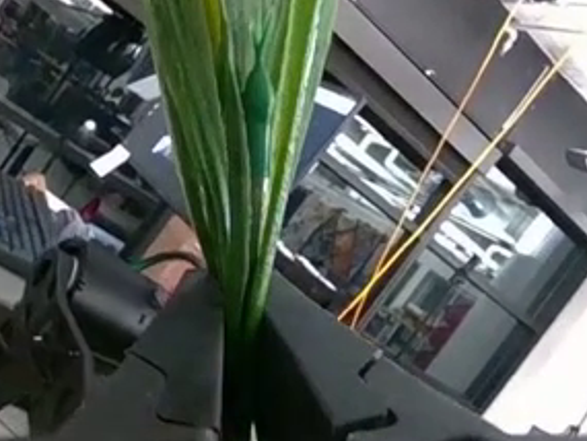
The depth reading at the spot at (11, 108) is 324 centimeters.
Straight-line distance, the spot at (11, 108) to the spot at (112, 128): 54 centimeters.
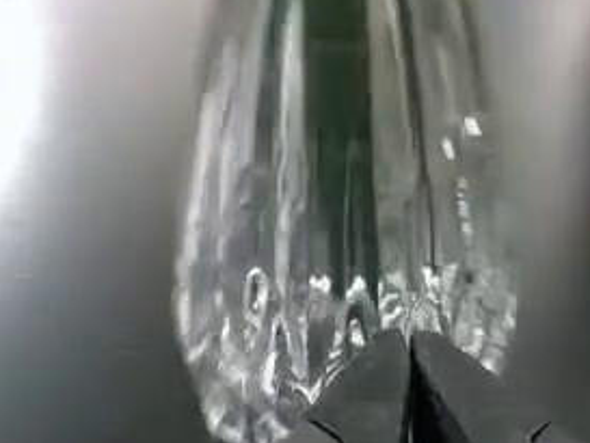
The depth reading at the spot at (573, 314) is 16 centimeters.
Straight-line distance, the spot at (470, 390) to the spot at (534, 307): 9 centimeters.
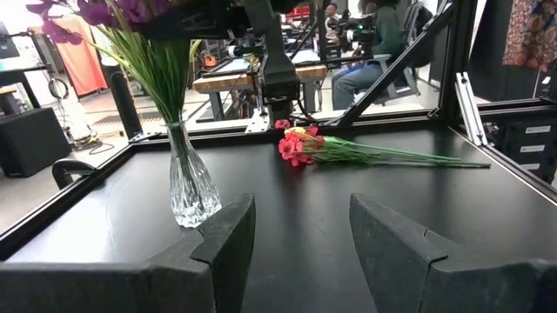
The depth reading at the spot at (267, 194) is 44 centimeters.
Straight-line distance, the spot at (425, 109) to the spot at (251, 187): 46 centimeters.
